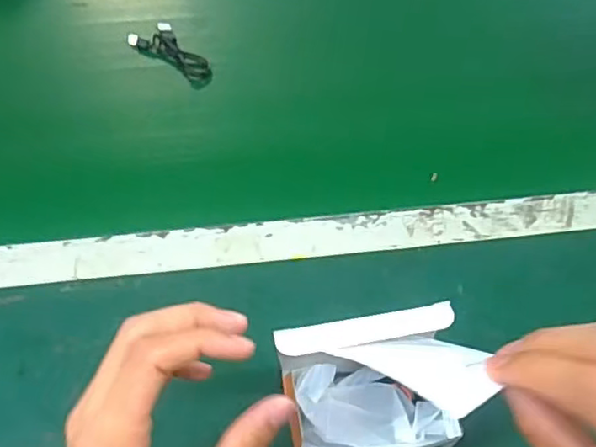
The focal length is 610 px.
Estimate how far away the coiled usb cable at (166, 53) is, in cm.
62.5
